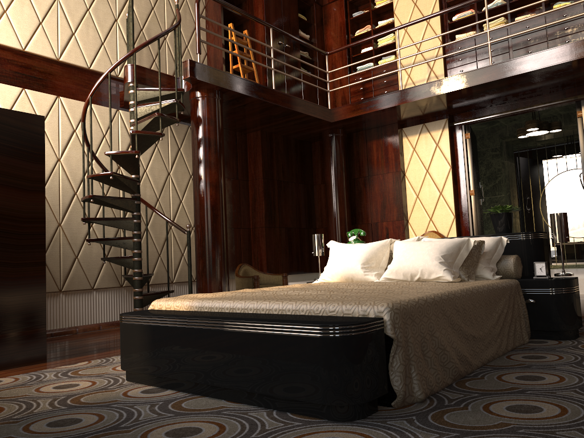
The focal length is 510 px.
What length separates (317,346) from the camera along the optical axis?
1.70 m

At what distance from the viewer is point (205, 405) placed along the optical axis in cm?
195

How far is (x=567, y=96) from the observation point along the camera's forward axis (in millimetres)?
5308

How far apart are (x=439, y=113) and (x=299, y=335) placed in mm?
4867

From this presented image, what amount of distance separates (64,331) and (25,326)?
144 centimetres

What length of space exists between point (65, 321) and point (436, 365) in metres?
3.59

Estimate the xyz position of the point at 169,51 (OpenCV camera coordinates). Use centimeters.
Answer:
(-136, -186, 563)

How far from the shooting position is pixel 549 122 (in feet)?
20.1

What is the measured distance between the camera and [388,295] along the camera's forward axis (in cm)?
213

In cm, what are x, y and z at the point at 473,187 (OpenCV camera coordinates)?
(213, -37, 594)

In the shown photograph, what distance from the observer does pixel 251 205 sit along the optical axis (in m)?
6.38

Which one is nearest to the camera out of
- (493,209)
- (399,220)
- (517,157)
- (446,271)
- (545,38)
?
(446,271)

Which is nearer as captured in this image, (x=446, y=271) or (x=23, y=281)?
(x=446, y=271)

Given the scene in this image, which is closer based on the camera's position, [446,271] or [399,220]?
[446,271]

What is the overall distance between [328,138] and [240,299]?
444 centimetres

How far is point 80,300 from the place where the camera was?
4.60 meters

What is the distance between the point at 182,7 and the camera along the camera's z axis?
584cm

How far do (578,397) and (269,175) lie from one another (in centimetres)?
490

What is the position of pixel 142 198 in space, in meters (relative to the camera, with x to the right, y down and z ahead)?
(-1.45, -0.20, 4.90)

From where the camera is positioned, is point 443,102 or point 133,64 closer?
point 133,64

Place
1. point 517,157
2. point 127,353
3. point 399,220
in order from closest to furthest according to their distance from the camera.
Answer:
point 127,353
point 399,220
point 517,157

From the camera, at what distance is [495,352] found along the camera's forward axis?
2528 mm

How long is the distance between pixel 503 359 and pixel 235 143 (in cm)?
449
